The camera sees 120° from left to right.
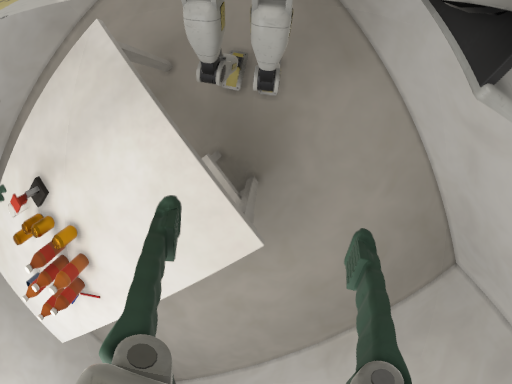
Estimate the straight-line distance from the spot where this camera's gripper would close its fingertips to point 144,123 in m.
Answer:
0.646

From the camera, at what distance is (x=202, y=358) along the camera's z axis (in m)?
2.138

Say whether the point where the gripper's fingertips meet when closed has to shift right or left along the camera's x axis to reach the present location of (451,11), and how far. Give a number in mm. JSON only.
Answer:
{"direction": "right", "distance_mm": 112}

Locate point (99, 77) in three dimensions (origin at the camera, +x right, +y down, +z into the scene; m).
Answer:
(-0.508, -0.371, 0.618)

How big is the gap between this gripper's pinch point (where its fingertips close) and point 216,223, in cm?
60.7

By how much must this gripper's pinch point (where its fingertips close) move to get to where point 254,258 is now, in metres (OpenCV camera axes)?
(-0.018, 0.430, 1.472)

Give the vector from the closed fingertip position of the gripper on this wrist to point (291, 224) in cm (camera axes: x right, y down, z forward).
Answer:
(22.0, 17.9, 137.0)

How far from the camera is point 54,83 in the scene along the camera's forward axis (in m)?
0.621

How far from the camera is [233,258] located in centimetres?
80.3

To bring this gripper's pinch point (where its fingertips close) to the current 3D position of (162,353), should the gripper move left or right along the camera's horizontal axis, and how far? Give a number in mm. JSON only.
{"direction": "left", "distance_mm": 36}

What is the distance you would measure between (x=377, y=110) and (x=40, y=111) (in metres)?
1.694

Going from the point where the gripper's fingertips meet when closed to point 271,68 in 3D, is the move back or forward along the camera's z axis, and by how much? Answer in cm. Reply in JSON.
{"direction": "forward", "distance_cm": 51.8}

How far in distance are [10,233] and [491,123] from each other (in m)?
2.407

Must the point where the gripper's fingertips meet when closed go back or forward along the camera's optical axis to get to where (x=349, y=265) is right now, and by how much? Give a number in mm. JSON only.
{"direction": "back", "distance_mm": 20}

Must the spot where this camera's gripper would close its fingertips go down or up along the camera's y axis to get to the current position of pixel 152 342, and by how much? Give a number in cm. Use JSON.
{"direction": "down", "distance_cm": 1.7}

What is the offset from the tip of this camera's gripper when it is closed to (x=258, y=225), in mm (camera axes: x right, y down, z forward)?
(8, 186, 1385)

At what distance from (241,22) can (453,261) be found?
2454 mm

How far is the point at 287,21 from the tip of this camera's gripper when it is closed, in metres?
0.556

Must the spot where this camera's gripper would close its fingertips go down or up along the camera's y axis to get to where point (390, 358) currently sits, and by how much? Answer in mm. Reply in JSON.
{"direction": "down", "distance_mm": 33}

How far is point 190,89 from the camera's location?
129.7cm
